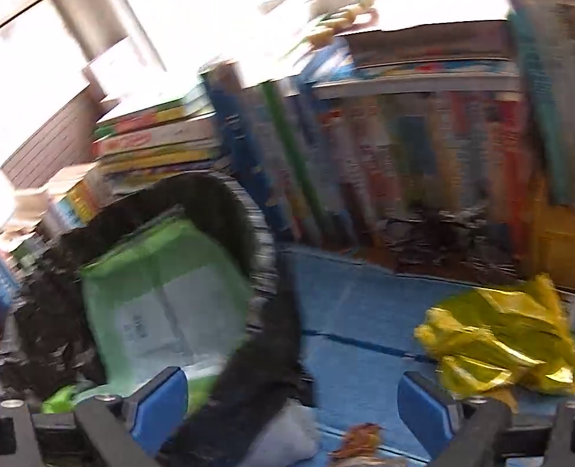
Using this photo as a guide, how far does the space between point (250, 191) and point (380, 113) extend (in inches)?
7.76

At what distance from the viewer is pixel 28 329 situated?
0.356 m

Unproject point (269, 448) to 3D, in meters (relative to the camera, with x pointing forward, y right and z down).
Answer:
(0.299, -0.014, 0.160)

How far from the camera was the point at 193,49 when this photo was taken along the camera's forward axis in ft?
2.687

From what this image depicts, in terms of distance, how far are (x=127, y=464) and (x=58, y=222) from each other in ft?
1.976

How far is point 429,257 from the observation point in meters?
0.493

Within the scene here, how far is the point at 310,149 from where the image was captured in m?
0.495

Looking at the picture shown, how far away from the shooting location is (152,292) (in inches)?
16.03

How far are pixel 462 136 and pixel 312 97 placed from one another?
157 mm

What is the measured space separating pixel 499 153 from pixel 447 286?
0.560 ft

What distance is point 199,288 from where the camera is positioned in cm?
39.6

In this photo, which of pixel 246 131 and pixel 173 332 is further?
pixel 246 131

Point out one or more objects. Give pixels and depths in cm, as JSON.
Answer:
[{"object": "crinkled gold foil wrapper", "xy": [501, 342], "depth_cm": 35.5}]

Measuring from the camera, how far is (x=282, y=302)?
242 millimetres

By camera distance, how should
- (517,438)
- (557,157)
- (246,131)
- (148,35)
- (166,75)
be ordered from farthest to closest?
(148,35)
(166,75)
(246,131)
(557,157)
(517,438)

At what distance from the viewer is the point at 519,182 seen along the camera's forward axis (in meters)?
0.373

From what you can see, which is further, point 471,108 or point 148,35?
point 148,35

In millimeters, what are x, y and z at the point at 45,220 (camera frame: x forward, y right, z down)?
(561, -346, -24)
